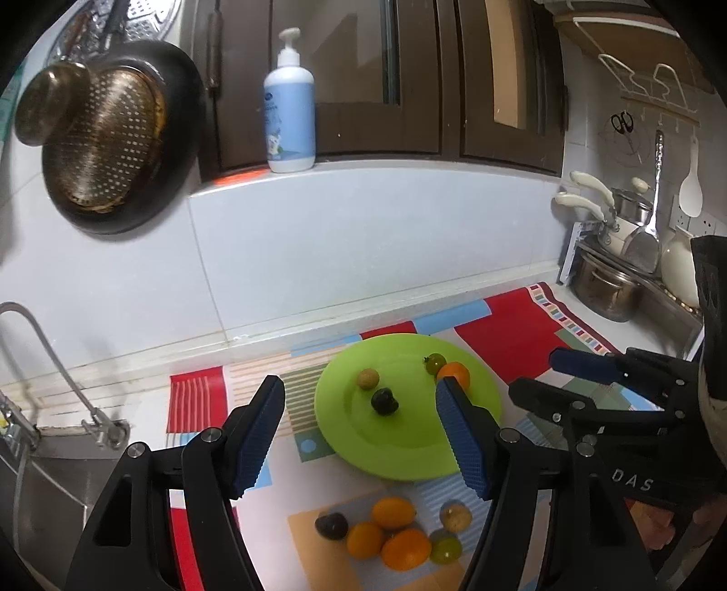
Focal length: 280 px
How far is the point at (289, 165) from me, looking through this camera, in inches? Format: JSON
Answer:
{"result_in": 11.2}
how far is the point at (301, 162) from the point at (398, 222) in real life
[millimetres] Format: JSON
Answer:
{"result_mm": 152}
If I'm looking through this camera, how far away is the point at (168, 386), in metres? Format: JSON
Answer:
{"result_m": 0.327}
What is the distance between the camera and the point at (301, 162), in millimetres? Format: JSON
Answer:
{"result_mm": 287}
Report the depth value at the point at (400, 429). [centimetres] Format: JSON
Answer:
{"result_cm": 28.6}
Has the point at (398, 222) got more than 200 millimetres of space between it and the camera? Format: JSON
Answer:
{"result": true}
